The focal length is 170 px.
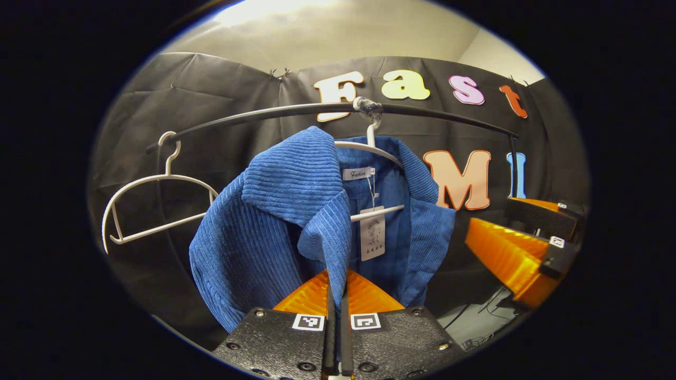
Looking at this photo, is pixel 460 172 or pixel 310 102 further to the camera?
pixel 310 102

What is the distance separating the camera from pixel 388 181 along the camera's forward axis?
0.25 metres

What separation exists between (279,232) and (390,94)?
814mm

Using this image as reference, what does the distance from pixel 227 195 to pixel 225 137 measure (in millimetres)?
704

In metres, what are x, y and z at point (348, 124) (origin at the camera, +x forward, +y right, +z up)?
(0.731, 0.049, 0.362)

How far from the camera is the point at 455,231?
1.953ft

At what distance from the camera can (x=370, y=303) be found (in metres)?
0.08

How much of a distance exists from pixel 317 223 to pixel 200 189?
588 mm

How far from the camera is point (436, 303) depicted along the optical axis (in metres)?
0.61

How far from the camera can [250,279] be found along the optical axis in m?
0.10

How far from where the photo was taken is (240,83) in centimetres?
60.5

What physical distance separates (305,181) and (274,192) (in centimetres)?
2.2

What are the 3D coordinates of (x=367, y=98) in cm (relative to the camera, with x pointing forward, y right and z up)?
(68.6, 14.1, 51.2)

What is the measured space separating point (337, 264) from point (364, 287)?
3.0 cm

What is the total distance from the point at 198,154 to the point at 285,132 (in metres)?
0.54

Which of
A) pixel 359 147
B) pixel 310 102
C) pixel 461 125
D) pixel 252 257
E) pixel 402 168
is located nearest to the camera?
pixel 252 257

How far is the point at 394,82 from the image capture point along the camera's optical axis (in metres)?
0.62

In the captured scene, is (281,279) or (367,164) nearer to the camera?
(281,279)

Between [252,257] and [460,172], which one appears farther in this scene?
[460,172]

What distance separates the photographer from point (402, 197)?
0.820ft

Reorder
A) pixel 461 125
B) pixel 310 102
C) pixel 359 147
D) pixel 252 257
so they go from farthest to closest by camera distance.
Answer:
1. pixel 310 102
2. pixel 461 125
3. pixel 359 147
4. pixel 252 257

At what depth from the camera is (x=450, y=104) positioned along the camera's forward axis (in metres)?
0.52

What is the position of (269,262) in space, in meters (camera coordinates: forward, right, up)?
(0.106, -0.050, -0.058)
